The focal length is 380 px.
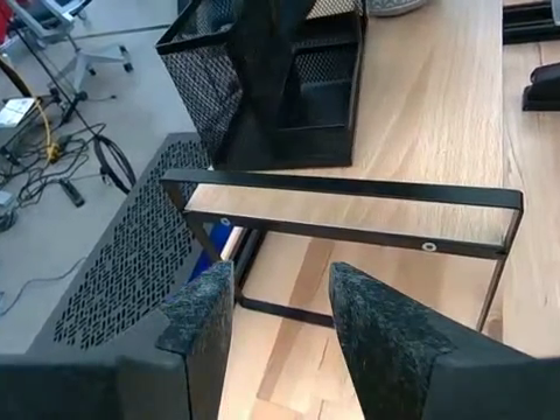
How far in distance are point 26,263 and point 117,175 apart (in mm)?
555

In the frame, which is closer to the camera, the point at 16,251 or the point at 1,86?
the point at 16,251

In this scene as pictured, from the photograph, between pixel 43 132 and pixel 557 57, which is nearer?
pixel 557 57

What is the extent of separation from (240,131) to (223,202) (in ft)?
0.174

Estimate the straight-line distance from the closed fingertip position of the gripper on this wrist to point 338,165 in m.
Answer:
0.161

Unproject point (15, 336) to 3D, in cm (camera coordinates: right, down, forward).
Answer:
(-98.1, 47.0, 131.2)

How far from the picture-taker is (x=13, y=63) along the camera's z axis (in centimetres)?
297.9

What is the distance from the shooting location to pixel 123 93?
8.126ft

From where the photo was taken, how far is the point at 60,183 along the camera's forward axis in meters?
1.867

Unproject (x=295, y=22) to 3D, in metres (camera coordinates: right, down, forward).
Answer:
(0.010, -0.123, 0.249)

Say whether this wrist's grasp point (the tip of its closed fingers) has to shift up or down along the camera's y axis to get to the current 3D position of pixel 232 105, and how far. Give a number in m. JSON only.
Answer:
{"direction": "up", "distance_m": 0.091}

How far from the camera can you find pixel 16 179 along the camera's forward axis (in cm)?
207.7

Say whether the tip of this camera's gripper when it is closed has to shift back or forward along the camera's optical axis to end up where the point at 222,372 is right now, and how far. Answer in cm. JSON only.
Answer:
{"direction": "back", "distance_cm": 2.1}

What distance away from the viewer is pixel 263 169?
0.911 feet

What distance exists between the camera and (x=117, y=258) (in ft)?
2.197

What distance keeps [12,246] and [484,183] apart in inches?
78.87

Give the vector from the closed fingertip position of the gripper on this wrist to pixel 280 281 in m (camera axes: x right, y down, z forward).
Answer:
(-0.002, 0.052, 0.273)

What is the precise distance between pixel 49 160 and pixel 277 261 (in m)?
2.208

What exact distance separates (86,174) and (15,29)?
4.307ft

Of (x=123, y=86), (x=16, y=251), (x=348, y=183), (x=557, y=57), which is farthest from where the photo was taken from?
(x=123, y=86)

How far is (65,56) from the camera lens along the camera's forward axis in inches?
113.55

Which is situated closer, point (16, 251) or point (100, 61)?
point (16, 251)

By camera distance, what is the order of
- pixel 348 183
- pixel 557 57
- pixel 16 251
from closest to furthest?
1. pixel 348 183
2. pixel 557 57
3. pixel 16 251

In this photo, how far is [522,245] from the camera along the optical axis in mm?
351

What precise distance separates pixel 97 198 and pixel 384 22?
1.686 meters

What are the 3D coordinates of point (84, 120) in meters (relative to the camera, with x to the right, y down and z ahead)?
(-1.269, -0.580, 2.355)

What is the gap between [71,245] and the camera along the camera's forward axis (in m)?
1.565
